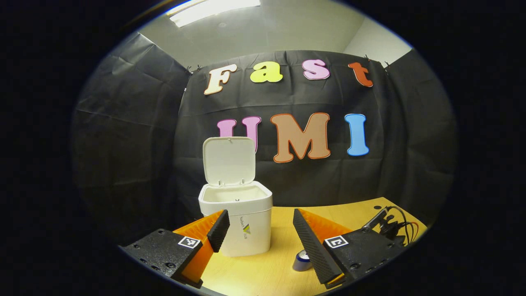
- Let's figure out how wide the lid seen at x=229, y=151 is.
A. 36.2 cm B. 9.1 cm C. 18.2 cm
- C
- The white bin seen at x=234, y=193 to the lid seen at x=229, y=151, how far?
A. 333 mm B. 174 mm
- B
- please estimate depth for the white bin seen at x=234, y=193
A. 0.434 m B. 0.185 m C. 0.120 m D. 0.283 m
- A
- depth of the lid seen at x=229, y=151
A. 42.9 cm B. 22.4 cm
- A
